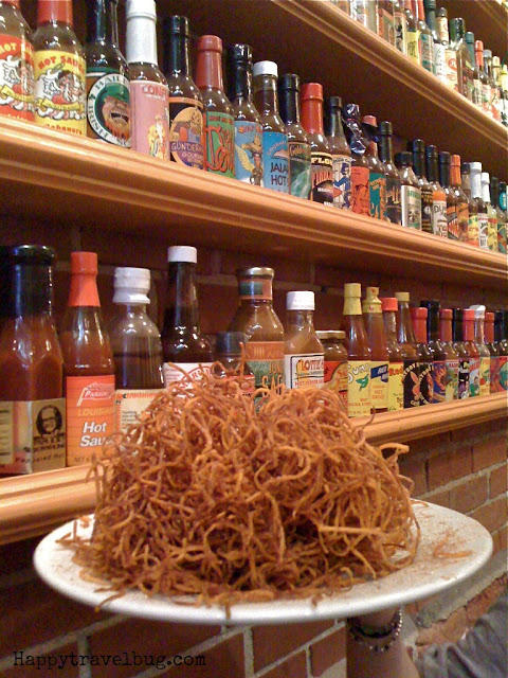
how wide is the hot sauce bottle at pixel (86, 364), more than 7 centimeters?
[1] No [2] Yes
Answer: 1
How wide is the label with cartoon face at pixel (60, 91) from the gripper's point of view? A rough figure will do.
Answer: 4 centimeters
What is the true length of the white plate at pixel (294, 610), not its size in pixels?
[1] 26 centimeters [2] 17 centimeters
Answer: 1
